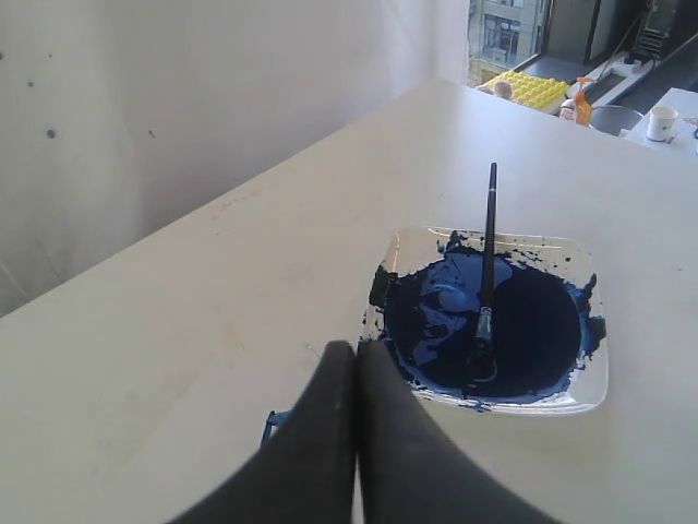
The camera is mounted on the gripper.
does point <380, 319> sit further than 30 centimeters away from the lens
Write 1 for yes and 0 for no. Answer: 1
Of the two, point <235, 468> and point <431, 199>, which is closest to the camera? Tell me briefly. Answer: Of the two, point <235, 468> and point <431, 199>, the one nearest the camera is point <235, 468>.
Looking at this photo, what's the depth of the cup seen at <662, 122>? Tell me briefly. Answer: The cup seen at <662, 122> appears at a camera distance of 162.1 centimeters.
For this image, determine the depth of the dish seen at <589, 377>. Tell me briefly. Answer: From the lens, the dish seen at <589, 377> is about 49.4 centimeters away.
